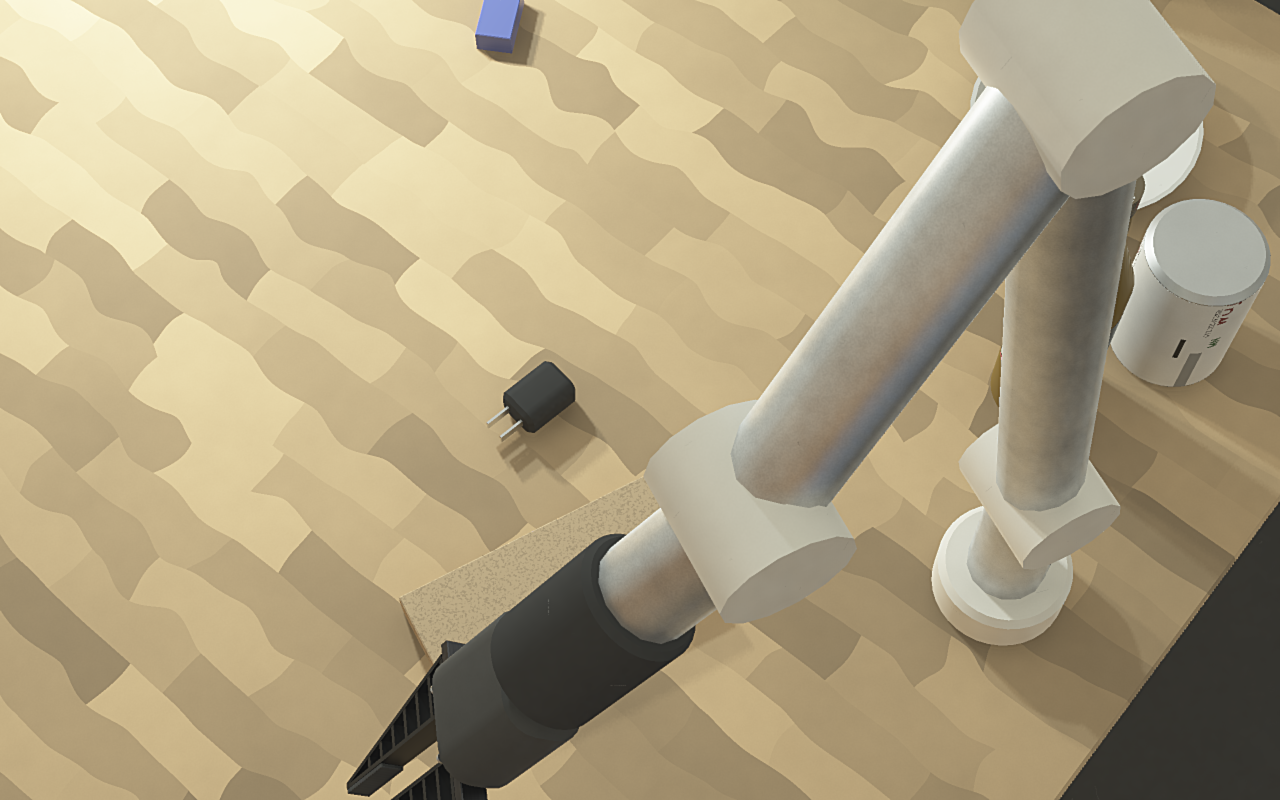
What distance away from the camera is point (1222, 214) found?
3.761 ft

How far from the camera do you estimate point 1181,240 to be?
3.735 ft

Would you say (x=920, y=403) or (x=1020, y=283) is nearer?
(x=1020, y=283)

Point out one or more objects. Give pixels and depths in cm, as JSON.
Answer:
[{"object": "can", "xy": [1190, 291], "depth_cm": 112.2}]

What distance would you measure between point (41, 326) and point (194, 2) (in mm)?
272

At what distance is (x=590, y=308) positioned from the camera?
49.06 inches

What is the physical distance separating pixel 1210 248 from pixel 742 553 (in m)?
0.529

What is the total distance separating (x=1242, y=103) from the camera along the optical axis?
131.7 centimetres

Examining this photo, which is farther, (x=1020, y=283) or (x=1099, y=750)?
(x=1099, y=750)

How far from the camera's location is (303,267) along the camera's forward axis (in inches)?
49.66

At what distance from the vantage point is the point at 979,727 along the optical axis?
1117 millimetres

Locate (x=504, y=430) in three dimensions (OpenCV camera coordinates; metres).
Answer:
(-0.085, 0.019, 1.206)

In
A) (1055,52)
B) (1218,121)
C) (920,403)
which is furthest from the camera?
(1218,121)

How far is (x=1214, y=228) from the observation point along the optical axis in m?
1.142

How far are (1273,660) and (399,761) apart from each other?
4.124ft

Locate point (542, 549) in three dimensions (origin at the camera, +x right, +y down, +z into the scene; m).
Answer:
(-0.058, 0.089, 1.144)

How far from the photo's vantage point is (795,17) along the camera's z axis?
135.3 centimetres

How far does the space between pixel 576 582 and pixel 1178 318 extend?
0.508m
